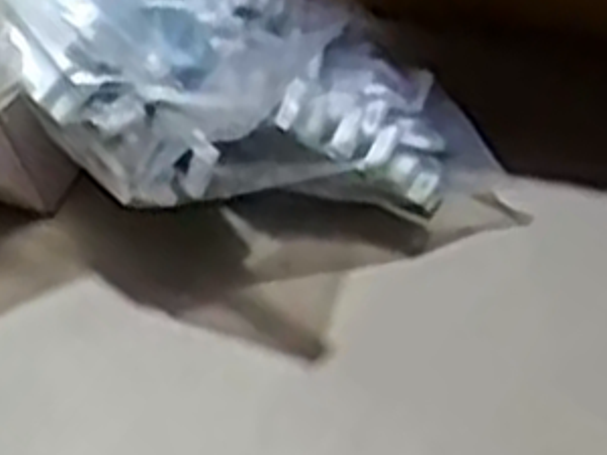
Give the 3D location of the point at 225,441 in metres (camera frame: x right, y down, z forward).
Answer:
(-0.034, 0.094, 0.630)

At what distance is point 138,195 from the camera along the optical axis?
64.3 cm

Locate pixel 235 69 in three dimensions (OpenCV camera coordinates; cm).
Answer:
(-3.0, -7.0, 64.6)

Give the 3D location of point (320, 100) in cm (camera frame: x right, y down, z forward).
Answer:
(0.8, -5.9, 67.2)

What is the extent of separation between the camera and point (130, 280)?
68.7cm

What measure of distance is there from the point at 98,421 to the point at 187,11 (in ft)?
0.621

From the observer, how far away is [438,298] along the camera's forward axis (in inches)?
26.51

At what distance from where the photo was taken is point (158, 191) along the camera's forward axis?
2.115 feet

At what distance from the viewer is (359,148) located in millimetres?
669

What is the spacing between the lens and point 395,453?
61.7 cm

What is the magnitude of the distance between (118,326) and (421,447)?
0.156m

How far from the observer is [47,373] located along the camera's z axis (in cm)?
66.0

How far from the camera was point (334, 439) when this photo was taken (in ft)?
2.046

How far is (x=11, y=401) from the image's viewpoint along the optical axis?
2.133 ft

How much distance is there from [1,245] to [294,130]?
0.156m
